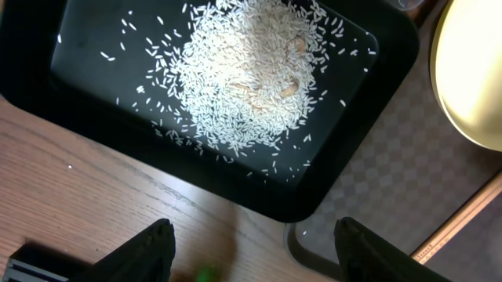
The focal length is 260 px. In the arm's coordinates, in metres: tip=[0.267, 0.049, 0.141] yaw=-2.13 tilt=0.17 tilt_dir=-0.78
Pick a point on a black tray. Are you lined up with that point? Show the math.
Black tray: at (41, 70)
Spot straight below the gripper: (246, 131)
Offset right in the image ≈ -0.175 m
Offset up in the image ≈ 0.053 m
Image right, in the arm's axes = (cos(yaw), sin(yaw)) = (cos(-2.13), sin(-2.13)) = (-0.531, -0.848)
Image up, in the arm's axes = (-sin(yaw), cos(yaw)) = (0.848, -0.531)
Move = offset right * image right + offset up * image up = -0.175 * (-0.531, -0.848) + 0.053 * (0.848, -0.531) = (0.138, 0.120) m
Goal = tip + move = (0.267, 0.049) + (0.138, 0.120) = (0.405, 0.169) m
Length of the move = sqrt(0.138^2 + 0.120^2) = 0.183 m
Lined up (within 0.02 m)? 0.183 >= 0.02, so no
